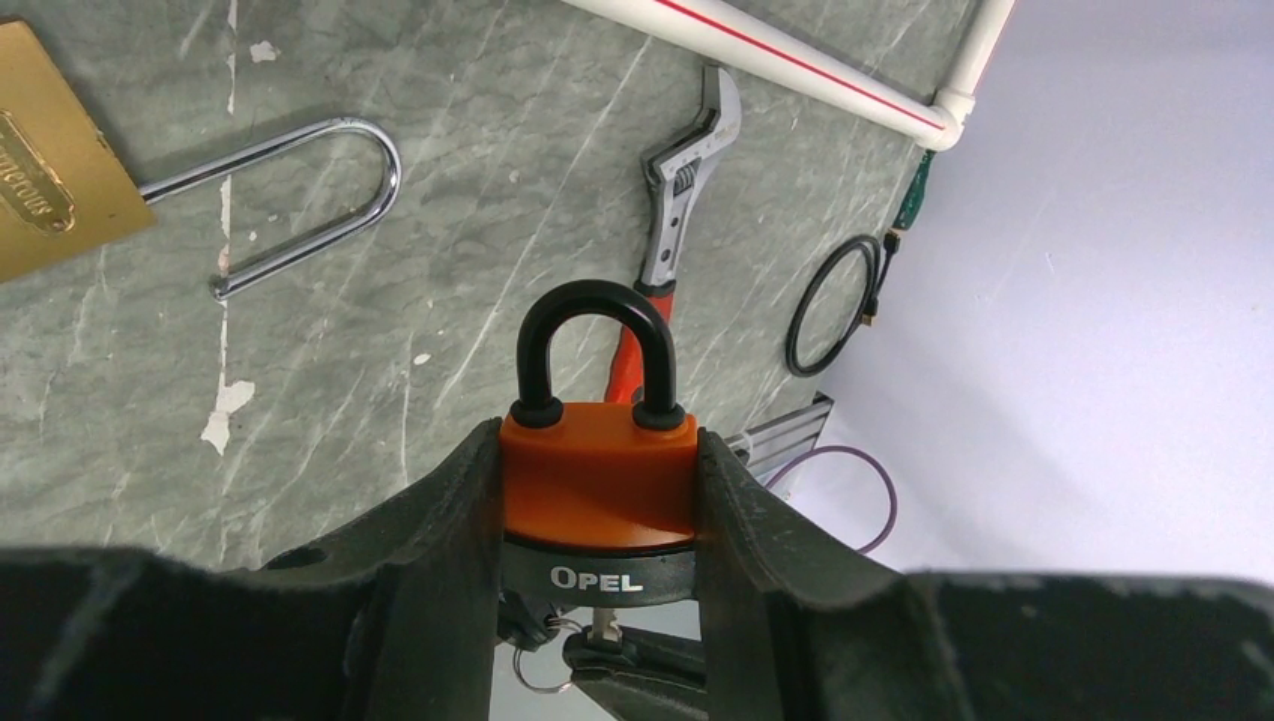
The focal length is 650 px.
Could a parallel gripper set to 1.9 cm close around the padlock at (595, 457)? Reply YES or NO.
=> NO.
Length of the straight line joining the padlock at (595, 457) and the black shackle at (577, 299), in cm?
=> Approximately 3.2 cm.
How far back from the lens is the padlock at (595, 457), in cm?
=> Approximately 13.1 cm.
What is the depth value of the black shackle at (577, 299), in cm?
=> Approximately 12.5 cm.
